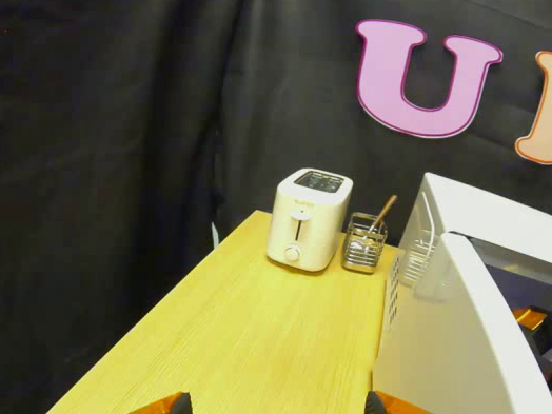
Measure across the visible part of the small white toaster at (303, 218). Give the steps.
Physical size ~ 12.3 cm
Edge pixels: (273, 211), (342, 227)
Size in the image = sqrt((342 - 273)**2 + (227 - 211)**2) = 71 px
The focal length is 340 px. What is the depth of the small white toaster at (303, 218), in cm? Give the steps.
Depth = focal length * physical size / size in the image = 340 * 12.3 / 71 = 58.9 cm
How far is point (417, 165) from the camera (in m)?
0.707
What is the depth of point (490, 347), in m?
0.169
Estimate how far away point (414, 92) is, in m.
0.629
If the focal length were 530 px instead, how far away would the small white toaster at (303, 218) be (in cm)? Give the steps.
Depth = focal length * physical size / size in the image = 530 * 12.3 / 71 = 91.8 cm
